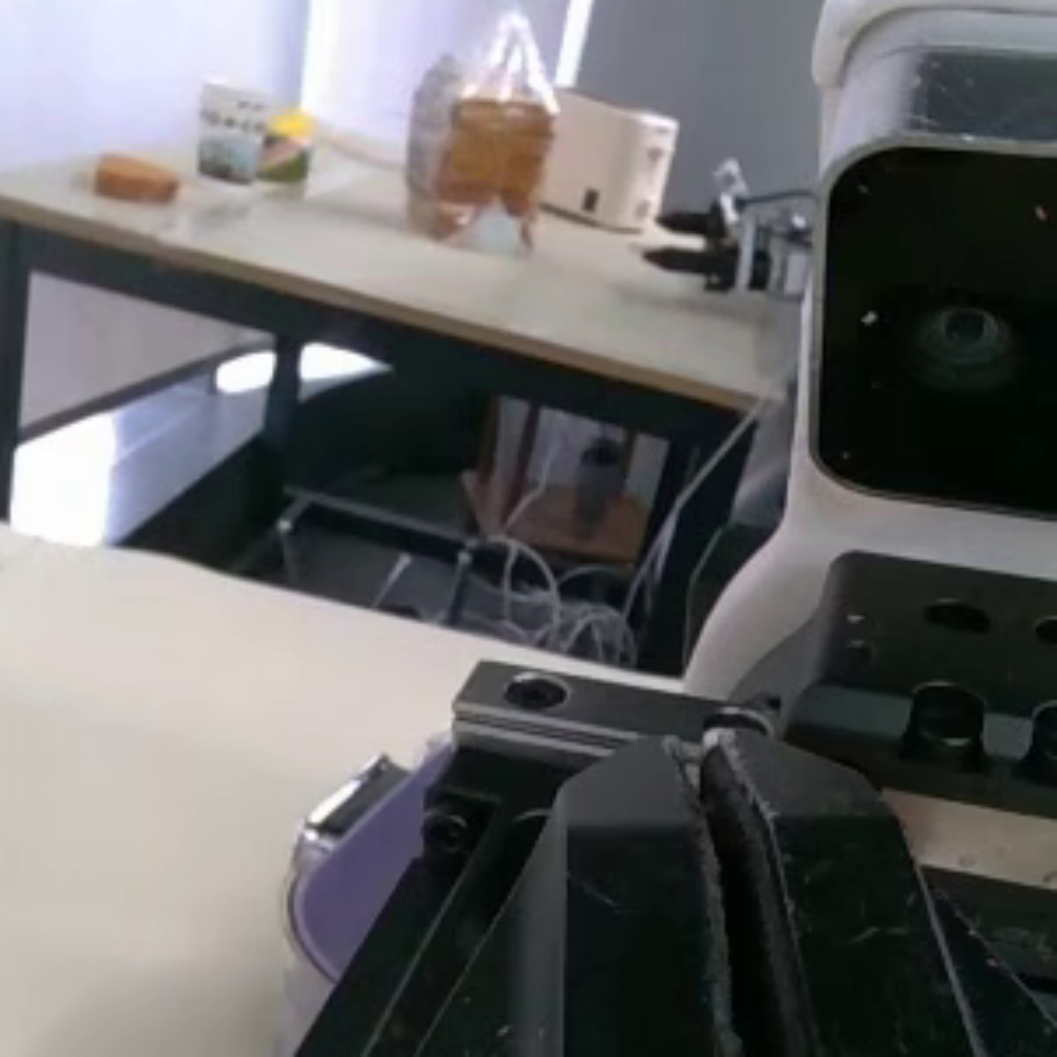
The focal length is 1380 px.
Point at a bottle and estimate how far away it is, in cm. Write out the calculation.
Location: (481, 131)
Edges: (423, 79), (554, 106)
Size in pixels = √((554 - 423)² + (106 - 79)²) = 134 px
True size ≈ 12.1 cm
Distance = focal length × true size / size in pixels = 1380 × 12.1 / 134 = 124.6 cm
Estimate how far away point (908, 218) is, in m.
0.098
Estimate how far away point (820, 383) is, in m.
0.117
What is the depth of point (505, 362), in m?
1.049
